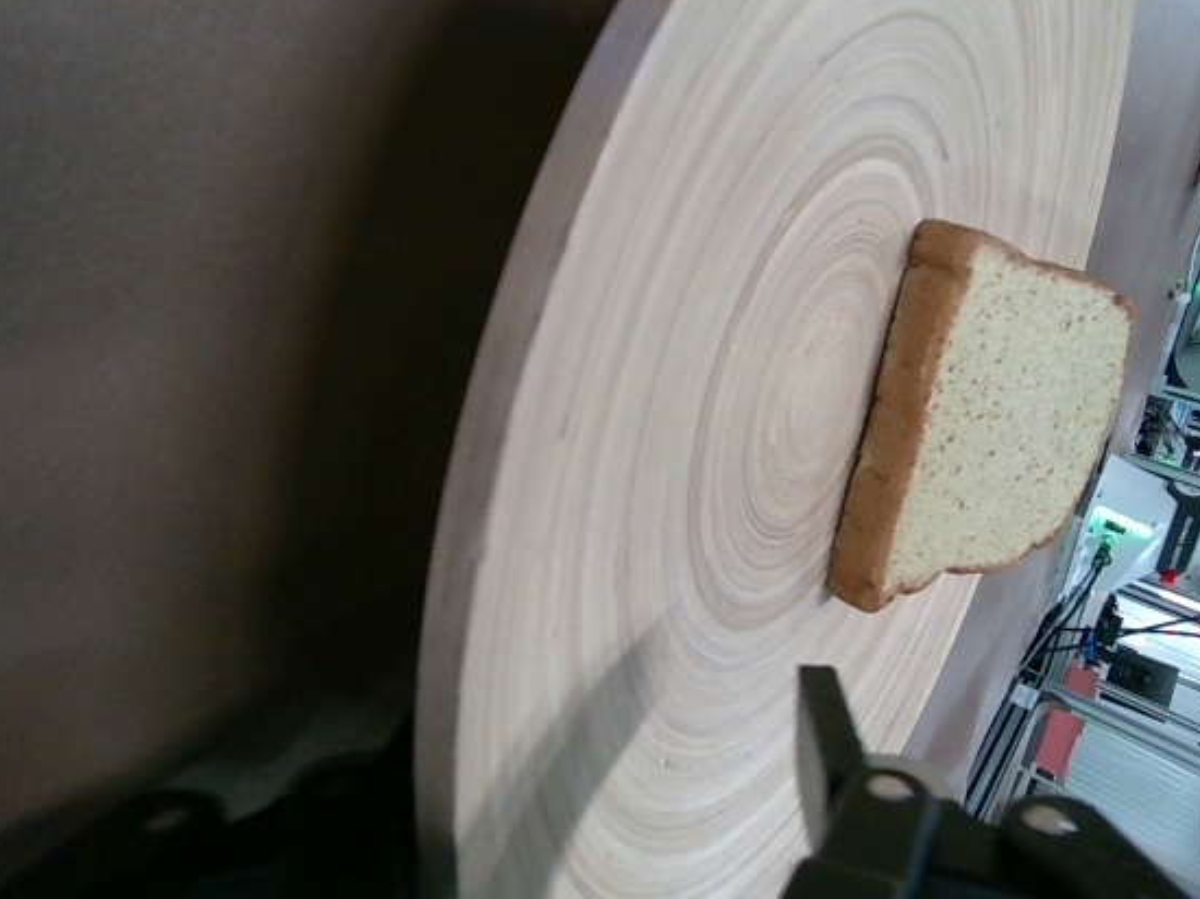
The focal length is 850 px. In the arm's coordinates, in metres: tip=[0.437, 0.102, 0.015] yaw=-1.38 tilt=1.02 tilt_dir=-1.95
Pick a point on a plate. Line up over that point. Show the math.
Plate: pixel (708, 286)
Going straight down, the gripper lands at: (632, 699)
Error right in the image ≈ 0.033 m
Error up in the image ≈ 0.074 m
Image right, in the arm's axes = (cos(yaw), sin(yaw)) = (cos(-1.38), sin(-1.38)) = (0.190, -0.982)
Image up, in the arm's axes = (-sin(yaw), cos(yaw)) = (0.982, 0.190)
Move = error right × image right + error up × image up = 0.033 × (0.190, -0.982) + 0.074 × (0.982, 0.190) = (0.079, -0.018) m
Goal = tip + move = (0.437, 0.102) + (0.079, -0.018) = (0.516, 0.084) m
Length of the move = √(0.079² + (-0.018)²) = 0.081 m
Already lined up (within 0.02 m)? 0.081 ≥ 0.02, so no
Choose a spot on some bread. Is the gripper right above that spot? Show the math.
Bread: pixel (991, 422)
Going straight down, the gripper lands at: (632, 699)
Error right in the image ≈ 0.154 m
Error up in the image ≈ -0.015 m (as if seen from straight overhead; perspective puts the point's pixel above the landing spot)
Image right, in the arm's axes = (cos(yaw), sin(yaw)) = (cos(-1.38), sin(-1.38)) = (0.190, -0.982)
Image up, in the arm's axes = (-sin(yaw), cos(yaw)) = (0.982, 0.190)
Move = error right × image right + error up × image up = 0.154 × (0.190, -0.982) + (-0.015) × (0.982, 0.190) = (0.015, -0.154) m
Goal = tip + move = (0.437, 0.102) + (0.015, -0.154) = (0.452, -0.052) m
Length of the move = √(0.015² + (-0.154)²) = 0.155 m
Lined up (within 0.02 m)? 0.155 ≥ 0.02, so no
